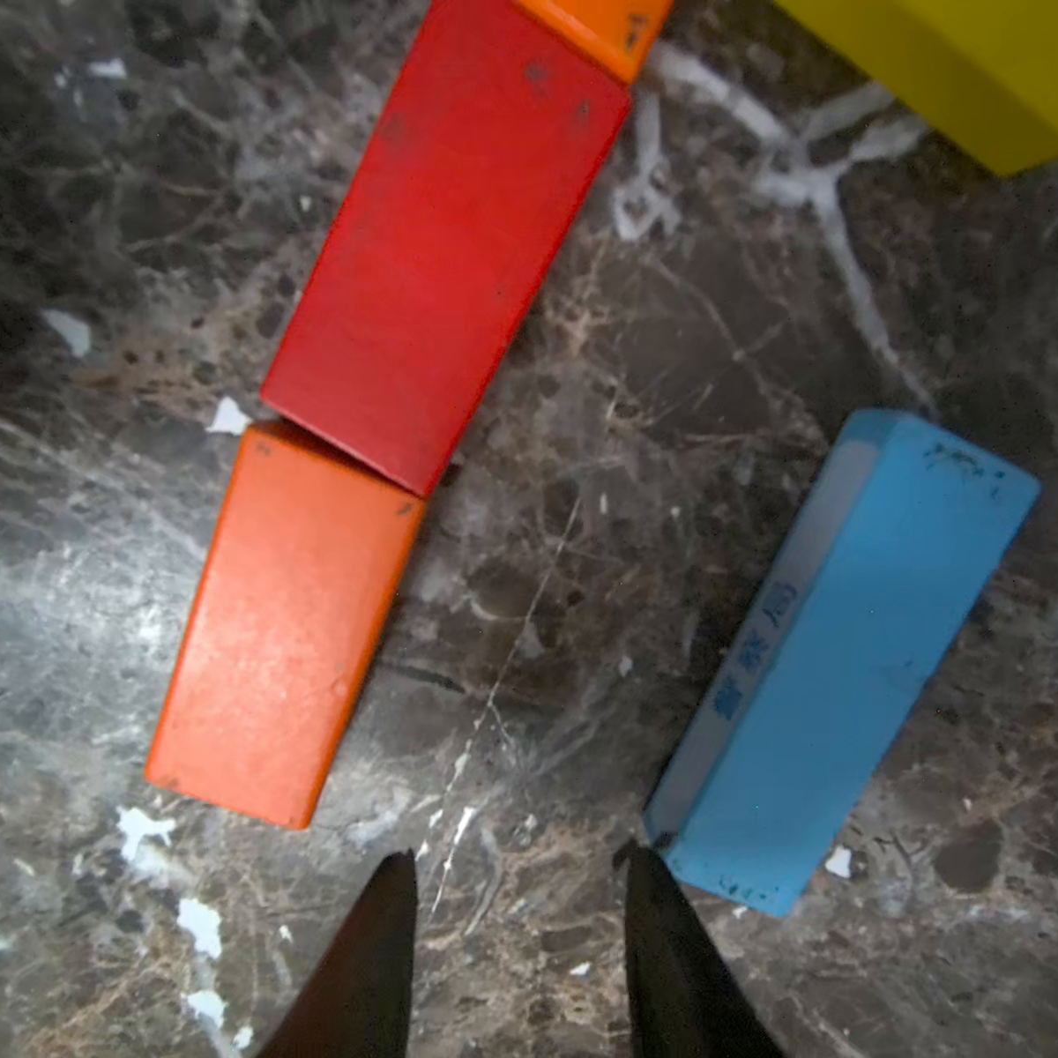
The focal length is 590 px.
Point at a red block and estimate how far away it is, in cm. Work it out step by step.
Location: (504, 112)
Opposite edges: (350, 189), (539, 285)
Size in pixels = sqrt((539 - 350)^2 + (285 - 189)^2) = 212 px
Real size ≈ 2.9 cm
Distance from the camera = focal length * real size / size in pixels = 590 * 2.9 / 212 = 8.1 cm
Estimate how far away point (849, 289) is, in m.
0.102
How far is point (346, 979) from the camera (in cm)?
6.8
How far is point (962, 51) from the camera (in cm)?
8.2
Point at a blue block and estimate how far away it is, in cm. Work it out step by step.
Location: (916, 509)
Opposite edges: (708, 891), (954, 436)
Size in pixels = sqrt((954 - 708)^2 + (891 - 436)^2) = 517 px
Real size ≈ 8.6 cm
Distance from the camera = focal length * real size / size in pixels = 590 * 8.6 / 517 = 9.8 cm
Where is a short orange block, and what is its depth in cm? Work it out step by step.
Location: (316, 531)
Opposite edges: (224, 807), (339, 453)
Size in pixels = sqrt((339 - 224)^2 + (807 - 453)^2) = 372 px
Real size ≈ 6.1 cm
Distance from the camera = focal length * real size / size in pixels = 590 * 6.1 / 372 = 9.7 cm
